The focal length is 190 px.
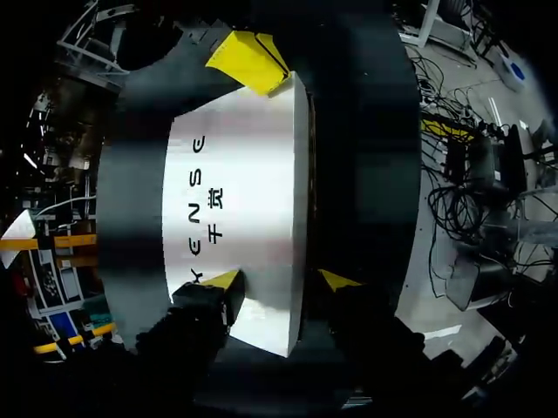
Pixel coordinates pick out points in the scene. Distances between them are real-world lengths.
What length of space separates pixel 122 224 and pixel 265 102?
34.0 centimetres

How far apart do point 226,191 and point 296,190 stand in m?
0.045

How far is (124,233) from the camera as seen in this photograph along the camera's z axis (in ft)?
0.819

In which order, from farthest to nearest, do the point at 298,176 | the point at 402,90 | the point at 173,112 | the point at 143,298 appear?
the point at 143,298
the point at 173,112
the point at 402,90
the point at 298,176

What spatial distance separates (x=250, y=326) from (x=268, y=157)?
0.114 metres

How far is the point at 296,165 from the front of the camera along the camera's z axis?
0.319ft

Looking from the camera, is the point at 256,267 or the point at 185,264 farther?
the point at 185,264

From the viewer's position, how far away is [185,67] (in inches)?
8.23

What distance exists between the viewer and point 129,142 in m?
0.250

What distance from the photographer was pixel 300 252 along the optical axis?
0.332 ft

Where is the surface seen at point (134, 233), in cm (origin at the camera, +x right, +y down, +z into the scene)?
(-24.4, 4.9, 23.4)

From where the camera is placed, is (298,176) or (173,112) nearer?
(298,176)

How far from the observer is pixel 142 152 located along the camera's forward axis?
0.752 ft

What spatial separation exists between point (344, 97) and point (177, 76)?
26.6 centimetres

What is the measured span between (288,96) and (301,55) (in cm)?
10.9

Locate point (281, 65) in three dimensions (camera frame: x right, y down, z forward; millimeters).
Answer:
(0, -75, 79)

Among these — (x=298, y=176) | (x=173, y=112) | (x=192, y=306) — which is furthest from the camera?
(x=173, y=112)

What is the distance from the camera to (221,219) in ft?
0.371

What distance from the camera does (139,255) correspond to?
23.0cm

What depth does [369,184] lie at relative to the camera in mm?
137

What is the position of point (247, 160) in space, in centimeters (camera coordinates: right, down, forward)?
(-2.0, -2.6, 10.6)

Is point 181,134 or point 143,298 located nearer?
point 181,134

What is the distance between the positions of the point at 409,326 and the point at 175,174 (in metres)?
1.222
